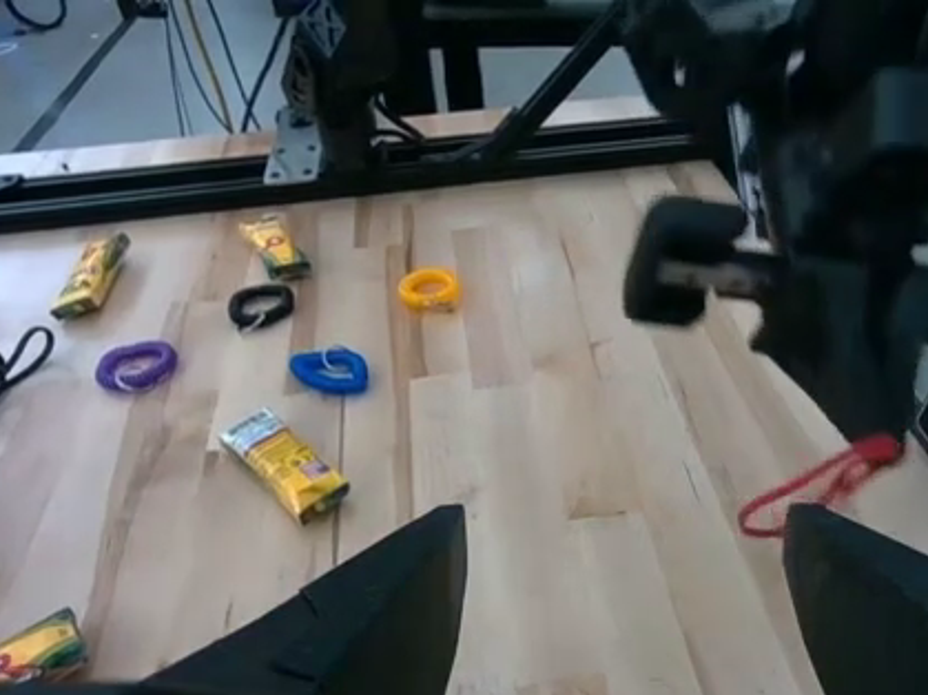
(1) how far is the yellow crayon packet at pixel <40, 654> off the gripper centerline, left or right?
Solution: 10.1 in left to line up with the yellow crayon packet at pixel <40, 654>.
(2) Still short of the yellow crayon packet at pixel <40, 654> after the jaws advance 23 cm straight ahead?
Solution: Nope
